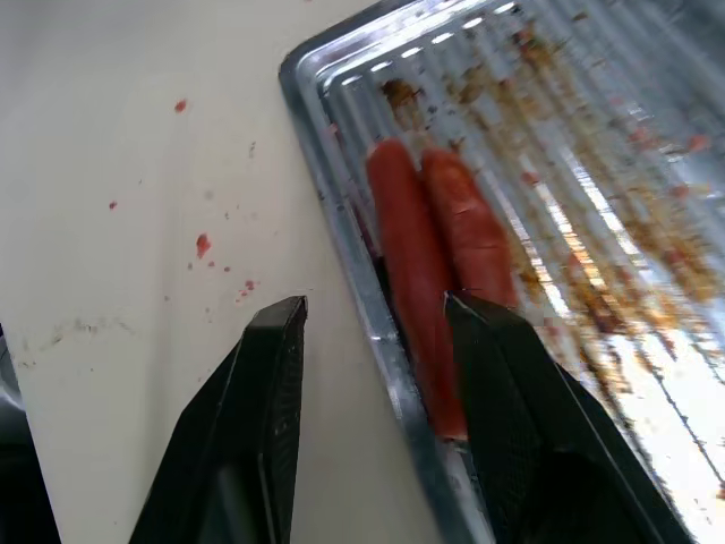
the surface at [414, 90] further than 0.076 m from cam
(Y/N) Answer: Y
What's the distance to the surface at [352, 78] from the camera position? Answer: 17.3 cm
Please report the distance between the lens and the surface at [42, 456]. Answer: 15.0 cm
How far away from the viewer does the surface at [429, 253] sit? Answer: 12.6 cm
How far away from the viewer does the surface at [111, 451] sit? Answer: 14.7 cm
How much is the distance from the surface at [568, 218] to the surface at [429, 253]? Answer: 4.7 cm
